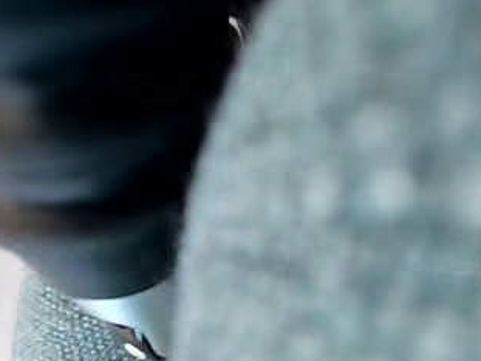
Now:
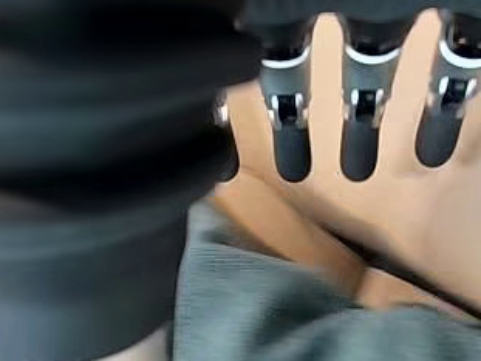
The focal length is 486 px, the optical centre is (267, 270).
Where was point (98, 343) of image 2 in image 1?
on the gripper
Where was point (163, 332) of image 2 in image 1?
on the gripper
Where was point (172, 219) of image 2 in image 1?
on the gripper
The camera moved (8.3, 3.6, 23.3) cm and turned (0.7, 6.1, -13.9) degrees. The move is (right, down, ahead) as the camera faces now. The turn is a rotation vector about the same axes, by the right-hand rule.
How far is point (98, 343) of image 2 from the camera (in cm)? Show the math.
Match in image 1: it moves with the camera, so can't triangulate
Estimated depth ≈ 7.6 cm
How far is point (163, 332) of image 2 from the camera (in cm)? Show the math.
Match in image 1: it moves with the camera, so can't triangulate
Estimated depth ≈ 8.3 cm
